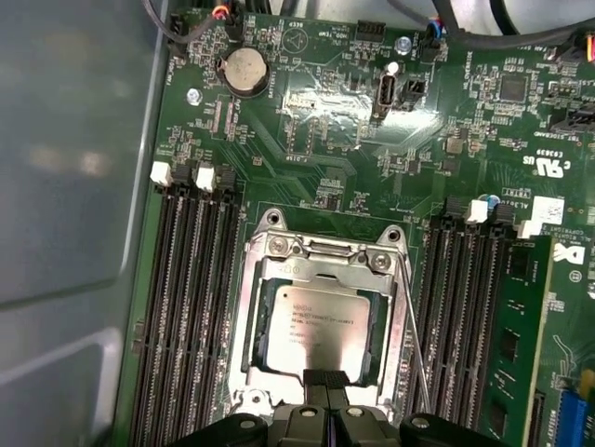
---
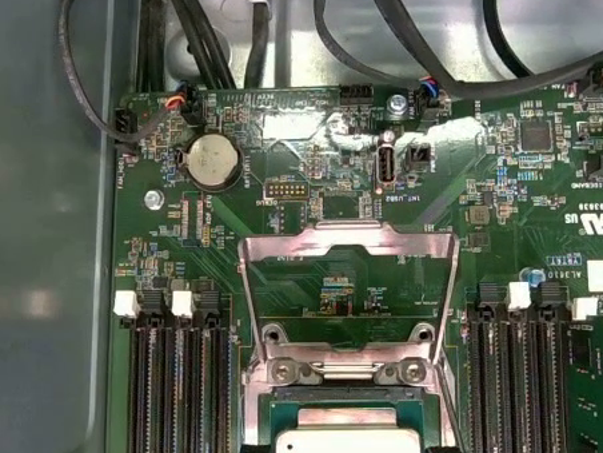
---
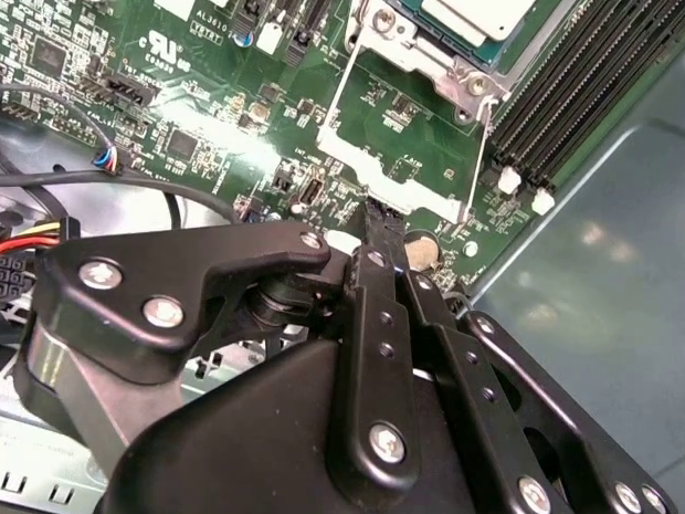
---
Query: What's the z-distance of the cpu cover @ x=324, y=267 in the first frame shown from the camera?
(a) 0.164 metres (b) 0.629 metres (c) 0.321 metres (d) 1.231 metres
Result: a
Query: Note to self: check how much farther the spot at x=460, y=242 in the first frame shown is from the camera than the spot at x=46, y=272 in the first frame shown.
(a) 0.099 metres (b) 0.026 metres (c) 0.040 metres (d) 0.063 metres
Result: c
